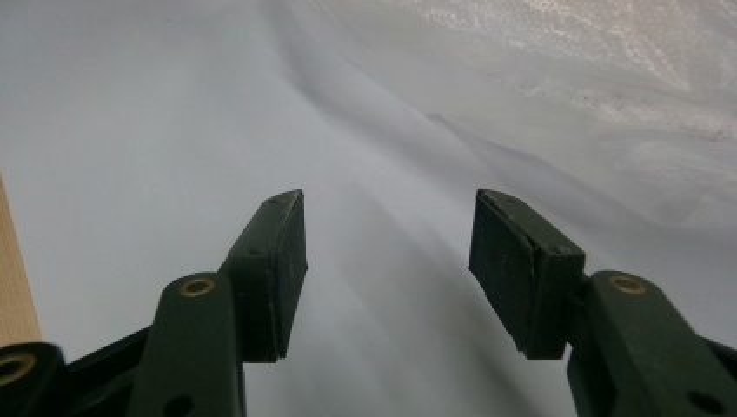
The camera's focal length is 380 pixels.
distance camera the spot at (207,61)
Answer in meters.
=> ~0.188m.
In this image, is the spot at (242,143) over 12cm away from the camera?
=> Yes.
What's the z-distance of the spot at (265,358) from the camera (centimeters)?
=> ~7.1cm.
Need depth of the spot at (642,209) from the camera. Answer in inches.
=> ~3.9in.
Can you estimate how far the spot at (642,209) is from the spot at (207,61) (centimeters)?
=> ~19.2cm.
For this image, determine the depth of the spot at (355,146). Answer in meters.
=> ~0.150m.
